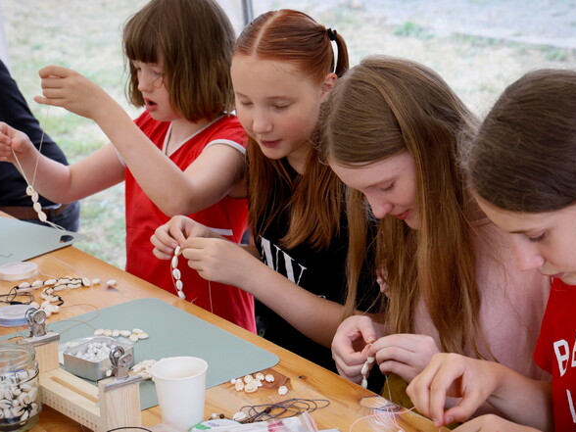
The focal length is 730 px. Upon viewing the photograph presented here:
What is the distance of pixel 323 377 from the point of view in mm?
1217

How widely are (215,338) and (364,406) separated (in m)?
0.35

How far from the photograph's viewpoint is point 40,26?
15.8ft

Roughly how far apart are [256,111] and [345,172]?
0.37 metres

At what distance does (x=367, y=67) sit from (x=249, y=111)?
356mm

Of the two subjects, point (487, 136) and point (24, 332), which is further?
point (24, 332)

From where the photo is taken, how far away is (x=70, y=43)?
15.7 ft

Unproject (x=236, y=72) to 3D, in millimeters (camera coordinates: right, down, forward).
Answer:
(-112, -315, 1595)

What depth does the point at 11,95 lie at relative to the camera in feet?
9.19

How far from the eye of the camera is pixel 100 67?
4737 millimetres

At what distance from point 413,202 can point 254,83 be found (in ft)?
1.53

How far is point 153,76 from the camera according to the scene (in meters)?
1.95

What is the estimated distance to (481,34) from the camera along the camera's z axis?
2.55m

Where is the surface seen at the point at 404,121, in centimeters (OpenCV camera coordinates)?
(20, -16, 125)

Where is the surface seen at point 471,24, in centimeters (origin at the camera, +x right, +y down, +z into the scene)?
(65, -68, 255)

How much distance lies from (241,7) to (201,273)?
5.33 ft

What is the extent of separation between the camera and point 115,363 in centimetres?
102

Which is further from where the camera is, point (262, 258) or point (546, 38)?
point (546, 38)

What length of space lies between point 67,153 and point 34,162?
2.67 m

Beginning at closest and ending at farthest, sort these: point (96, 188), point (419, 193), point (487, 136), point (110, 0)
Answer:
point (487, 136), point (419, 193), point (96, 188), point (110, 0)

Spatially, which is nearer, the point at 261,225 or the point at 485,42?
the point at 261,225

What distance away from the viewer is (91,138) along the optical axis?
4.77 m

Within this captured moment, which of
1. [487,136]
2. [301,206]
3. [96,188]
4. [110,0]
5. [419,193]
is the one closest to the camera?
[487,136]
